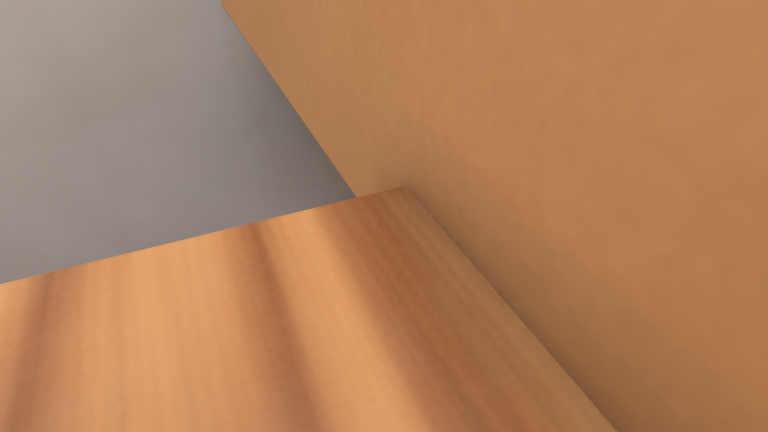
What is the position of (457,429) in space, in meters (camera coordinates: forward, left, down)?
(0.106, -0.018, 0.054)

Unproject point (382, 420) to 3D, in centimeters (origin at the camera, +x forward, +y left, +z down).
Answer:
(10.6, 0.0, 5.2)

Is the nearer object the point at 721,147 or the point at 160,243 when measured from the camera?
the point at 721,147

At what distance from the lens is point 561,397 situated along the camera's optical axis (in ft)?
0.374

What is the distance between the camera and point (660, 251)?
0.281 ft

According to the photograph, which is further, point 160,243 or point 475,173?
point 160,243

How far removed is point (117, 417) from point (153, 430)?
0.010 m

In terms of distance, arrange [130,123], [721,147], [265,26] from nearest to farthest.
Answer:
[721,147]
[265,26]
[130,123]

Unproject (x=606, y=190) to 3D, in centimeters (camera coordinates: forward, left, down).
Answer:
(9.4, -4.9, -0.6)

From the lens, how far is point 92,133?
0.632 meters

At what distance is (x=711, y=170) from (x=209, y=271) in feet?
0.447

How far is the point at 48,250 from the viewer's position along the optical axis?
2.329 feet

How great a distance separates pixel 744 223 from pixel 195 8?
0.684 m

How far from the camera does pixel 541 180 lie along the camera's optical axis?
0.363 feet

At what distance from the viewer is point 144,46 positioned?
59.5 cm

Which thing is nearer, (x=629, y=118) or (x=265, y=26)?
(x=629, y=118)

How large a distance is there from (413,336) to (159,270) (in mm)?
86

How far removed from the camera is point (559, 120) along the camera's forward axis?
10.1cm

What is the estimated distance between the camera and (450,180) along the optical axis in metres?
0.151

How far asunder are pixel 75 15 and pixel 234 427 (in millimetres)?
645

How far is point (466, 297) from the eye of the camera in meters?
0.139

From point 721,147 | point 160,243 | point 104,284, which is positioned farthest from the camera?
point 160,243

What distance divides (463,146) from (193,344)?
0.333 feet
